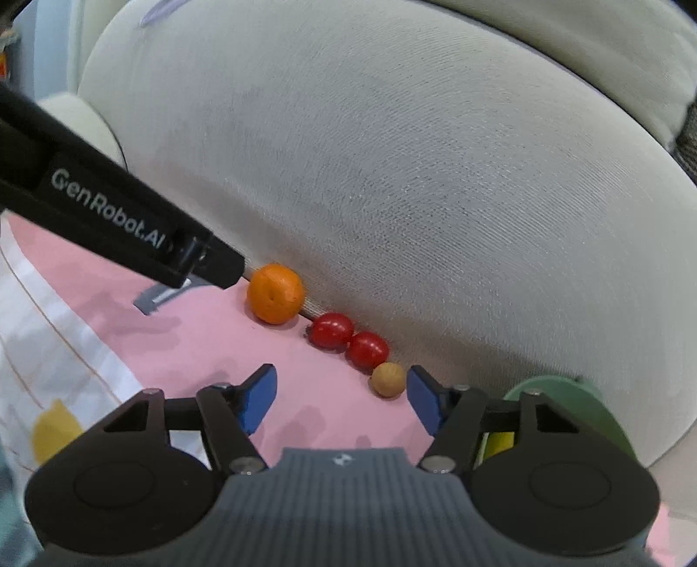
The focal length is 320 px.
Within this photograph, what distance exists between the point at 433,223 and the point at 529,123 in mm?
101

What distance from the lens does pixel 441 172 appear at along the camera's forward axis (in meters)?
0.20

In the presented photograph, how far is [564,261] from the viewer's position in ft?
0.63

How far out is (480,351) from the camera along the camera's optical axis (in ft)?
0.77

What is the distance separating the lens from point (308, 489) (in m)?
0.05

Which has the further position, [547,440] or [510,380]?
[510,380]

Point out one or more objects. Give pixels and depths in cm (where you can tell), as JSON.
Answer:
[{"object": "tomatoes", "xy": [345, 336], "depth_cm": 25.3}, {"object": "bowl", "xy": [558, 393]}, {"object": "cushion", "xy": [436, 175], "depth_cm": 20.7}, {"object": "tan fruit", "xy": [388, 380], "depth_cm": 23.0}, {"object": "orange", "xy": [275, 292], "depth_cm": 24.1}]

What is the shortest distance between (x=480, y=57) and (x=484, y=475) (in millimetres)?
232

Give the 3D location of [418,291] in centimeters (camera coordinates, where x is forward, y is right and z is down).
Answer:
(23.7, 5.1, -0.1)

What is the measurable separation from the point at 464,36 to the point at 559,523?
253 mm

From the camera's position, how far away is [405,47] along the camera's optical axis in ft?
0.58

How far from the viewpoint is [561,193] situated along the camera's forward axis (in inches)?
7.08

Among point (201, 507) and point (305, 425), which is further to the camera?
point (305, 425)

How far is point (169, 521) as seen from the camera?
3.8 cm

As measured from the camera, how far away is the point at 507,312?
0.712 feet

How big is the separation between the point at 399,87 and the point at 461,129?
5.3 cm

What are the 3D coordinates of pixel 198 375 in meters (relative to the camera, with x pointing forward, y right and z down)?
(0.225, -0.116, 0.064)
